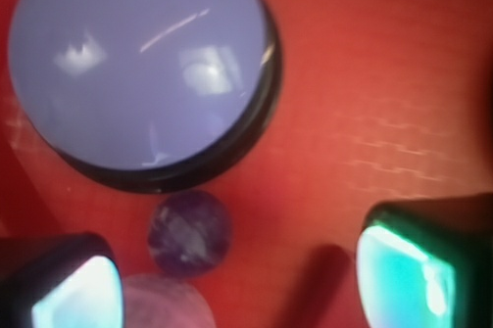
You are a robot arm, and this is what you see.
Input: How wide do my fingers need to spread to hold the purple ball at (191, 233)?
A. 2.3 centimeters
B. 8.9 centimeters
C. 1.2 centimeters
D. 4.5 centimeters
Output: A. 2.3 centimeters
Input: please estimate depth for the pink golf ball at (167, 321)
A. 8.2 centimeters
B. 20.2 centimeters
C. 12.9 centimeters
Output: A. 8.2 centimeters
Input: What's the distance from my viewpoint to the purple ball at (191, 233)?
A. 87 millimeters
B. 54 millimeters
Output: A. 87 millimeters
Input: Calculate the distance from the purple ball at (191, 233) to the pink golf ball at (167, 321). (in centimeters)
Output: 2.3 centimeters.
